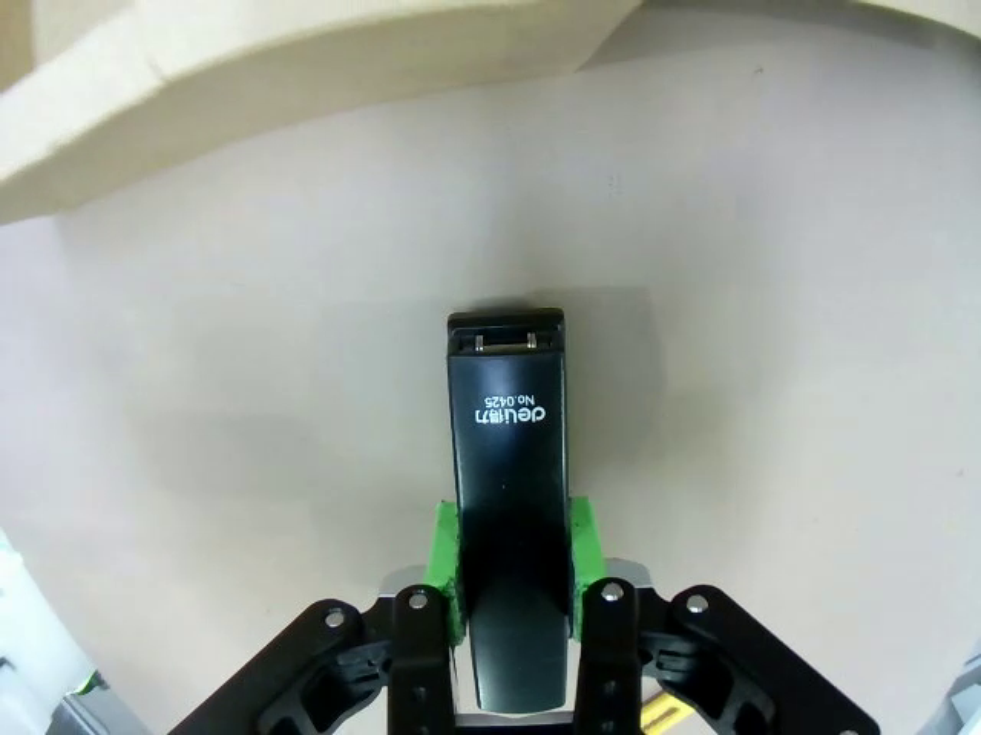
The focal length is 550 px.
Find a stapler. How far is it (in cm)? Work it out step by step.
Location: (509, 506)
Edge pixels: (458, 513), (570, 508)
Apparent size = sqrt((570 - 458)^2 + (513 - 508)^2) = 112 px
Physical size: about 2.7 cm
Distance from the camera = focal length * physical size / apparent size = 550 * 2.7 / 112 = 13.3 cm
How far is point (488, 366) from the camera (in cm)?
12.3
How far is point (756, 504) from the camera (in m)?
0.191
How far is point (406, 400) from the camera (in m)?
0.178
